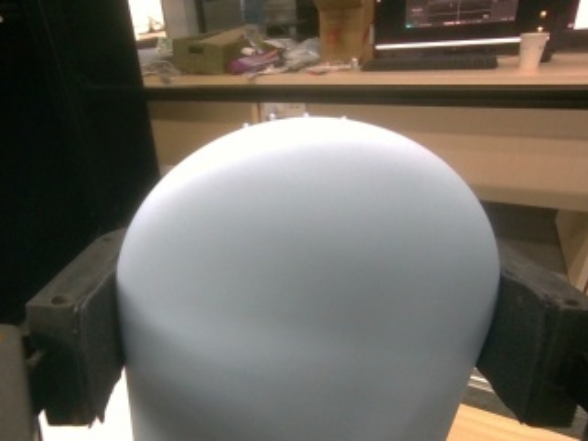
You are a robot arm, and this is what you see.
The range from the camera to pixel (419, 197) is 7.2 centimeters.
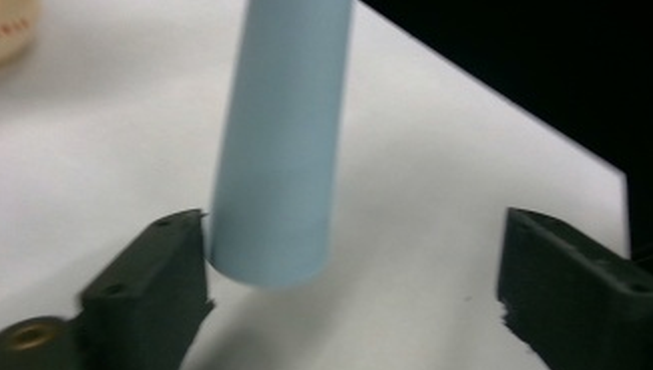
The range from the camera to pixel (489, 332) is 19.3 centimeters.
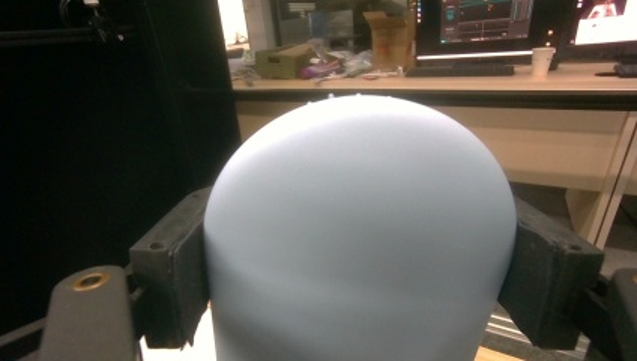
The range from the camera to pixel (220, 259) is 7.7 centimeters.
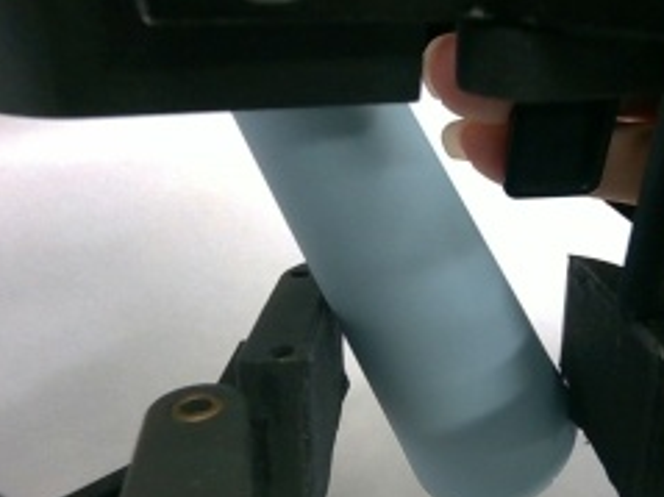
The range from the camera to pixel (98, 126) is 21.2 centimeters.
